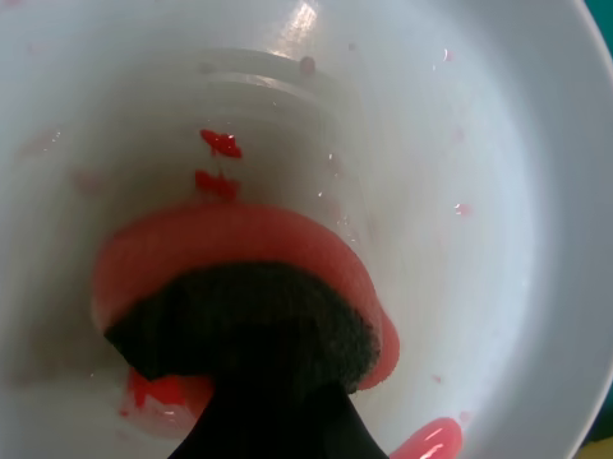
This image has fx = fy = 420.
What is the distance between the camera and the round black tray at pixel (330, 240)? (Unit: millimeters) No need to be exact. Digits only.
No round black tray in view
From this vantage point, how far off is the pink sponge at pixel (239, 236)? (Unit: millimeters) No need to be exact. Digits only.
85
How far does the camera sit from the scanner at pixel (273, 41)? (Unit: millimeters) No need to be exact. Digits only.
No scanner in this image
